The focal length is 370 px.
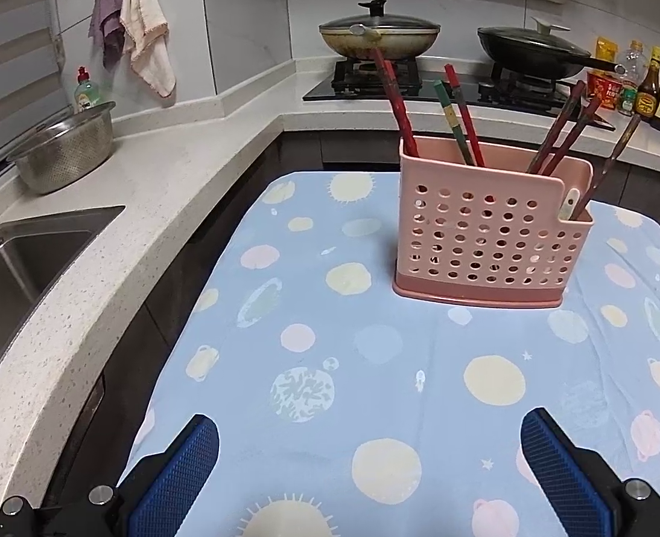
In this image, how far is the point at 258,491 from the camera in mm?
222

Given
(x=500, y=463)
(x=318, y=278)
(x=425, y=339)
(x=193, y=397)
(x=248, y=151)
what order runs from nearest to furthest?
(x=500, y=463) → (x=193, y=397) → (x=425, y=339) → (x=318, y=278) → (x=248, y=151)

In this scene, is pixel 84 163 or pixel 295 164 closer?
pixel 84 163

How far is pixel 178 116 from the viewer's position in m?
0.758

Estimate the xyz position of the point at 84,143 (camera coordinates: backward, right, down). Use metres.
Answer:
(-0.591, -0.490, -0.257)

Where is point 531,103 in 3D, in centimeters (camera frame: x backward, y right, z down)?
(-76.9, 49.1, -43.0)

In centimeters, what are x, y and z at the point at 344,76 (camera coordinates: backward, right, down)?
(-87.5, 2.6, -50.0)

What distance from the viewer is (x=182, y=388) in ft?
0.959

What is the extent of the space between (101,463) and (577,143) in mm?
930

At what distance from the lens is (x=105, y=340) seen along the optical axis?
0.984 feet

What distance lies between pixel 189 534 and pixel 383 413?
17.5cm

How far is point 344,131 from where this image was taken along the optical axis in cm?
73.8

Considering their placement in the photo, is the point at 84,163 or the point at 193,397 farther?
the point at 84,163

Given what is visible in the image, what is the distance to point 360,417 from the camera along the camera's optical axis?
0.867 ft

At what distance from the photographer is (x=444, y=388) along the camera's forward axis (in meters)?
0.278

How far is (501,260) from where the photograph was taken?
12.29 inches

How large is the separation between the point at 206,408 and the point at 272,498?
0.094 m

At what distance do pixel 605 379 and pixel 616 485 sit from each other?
0.913 feet

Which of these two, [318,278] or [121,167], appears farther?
[121,167]

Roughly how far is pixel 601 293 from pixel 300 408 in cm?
35.2

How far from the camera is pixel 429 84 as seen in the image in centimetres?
88.6

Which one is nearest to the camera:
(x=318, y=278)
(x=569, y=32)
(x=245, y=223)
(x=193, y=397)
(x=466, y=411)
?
(x=466, y=411)

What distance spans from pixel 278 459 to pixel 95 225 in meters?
0.402
